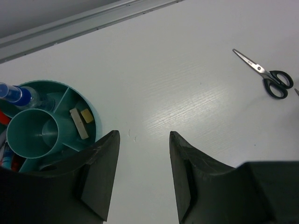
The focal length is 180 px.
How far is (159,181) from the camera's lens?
1.166 ft

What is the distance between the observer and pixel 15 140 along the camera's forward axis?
228 millimetres

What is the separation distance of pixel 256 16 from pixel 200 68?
0.628 ft

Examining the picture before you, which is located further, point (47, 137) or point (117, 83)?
point (117, 83)

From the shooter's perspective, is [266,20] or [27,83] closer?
[27,83]

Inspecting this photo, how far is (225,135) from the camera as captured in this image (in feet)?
1.250

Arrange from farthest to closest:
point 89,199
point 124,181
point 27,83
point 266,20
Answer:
point 266,20
point 124,181
point 27,83
point 89,199

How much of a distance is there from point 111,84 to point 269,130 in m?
0.351

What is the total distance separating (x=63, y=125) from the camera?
24.8cm

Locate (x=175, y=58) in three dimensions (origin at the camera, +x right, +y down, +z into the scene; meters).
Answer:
(0.053, -0.116, 0.383)

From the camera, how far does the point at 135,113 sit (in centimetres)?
36.1

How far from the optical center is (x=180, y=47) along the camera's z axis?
1.268 feet

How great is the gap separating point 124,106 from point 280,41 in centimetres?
39.1

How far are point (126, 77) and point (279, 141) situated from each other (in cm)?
35.7

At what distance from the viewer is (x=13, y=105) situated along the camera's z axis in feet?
0.808

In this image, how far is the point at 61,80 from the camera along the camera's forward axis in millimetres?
349

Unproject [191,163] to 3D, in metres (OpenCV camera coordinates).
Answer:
(0.018, 0.021, 0.079)
